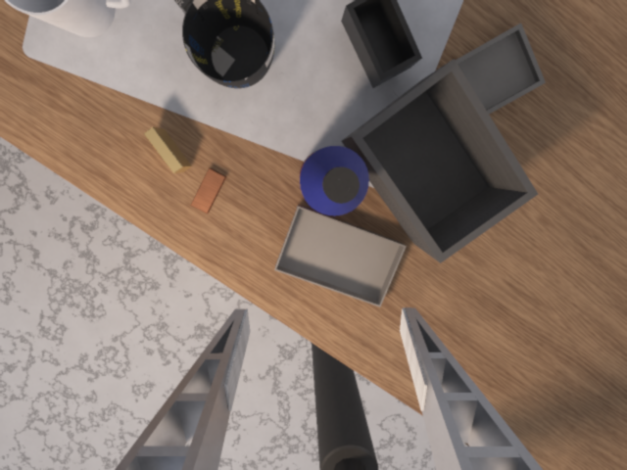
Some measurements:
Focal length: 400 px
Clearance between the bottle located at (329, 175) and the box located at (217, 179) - 9.7 centimetres
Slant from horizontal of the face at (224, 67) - 0 deg
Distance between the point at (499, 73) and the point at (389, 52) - 14.7 centimetres
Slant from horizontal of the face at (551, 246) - 0 deg
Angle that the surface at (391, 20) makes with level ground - 89 deg
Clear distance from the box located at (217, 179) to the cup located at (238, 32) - 10.5 centimetres
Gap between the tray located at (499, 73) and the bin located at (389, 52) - 3.4 centimetres
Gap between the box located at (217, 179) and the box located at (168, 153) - 2.2 centimetres
